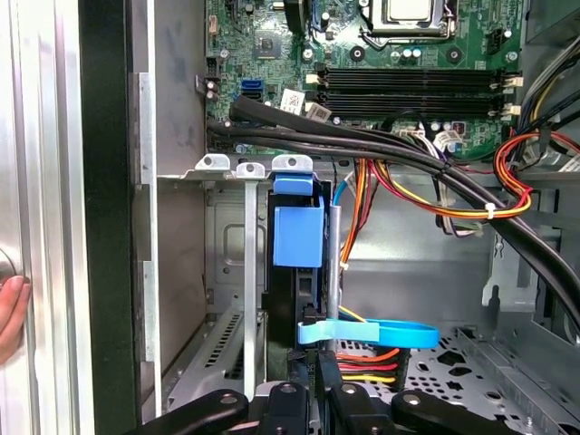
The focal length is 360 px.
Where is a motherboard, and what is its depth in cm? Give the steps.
Pixel: (361, 63)
Edges: (205, 80), (521, 80)
Size in the image = 521 - 205 = 316 px
Real size ≈ 23.7 cm
Distance from the camera = focal length * real size / size in the image = 360 * 23.7 / 316 = 27.0 cm
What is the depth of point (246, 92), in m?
0.282
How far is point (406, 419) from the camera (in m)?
0.100
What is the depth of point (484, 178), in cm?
28.4
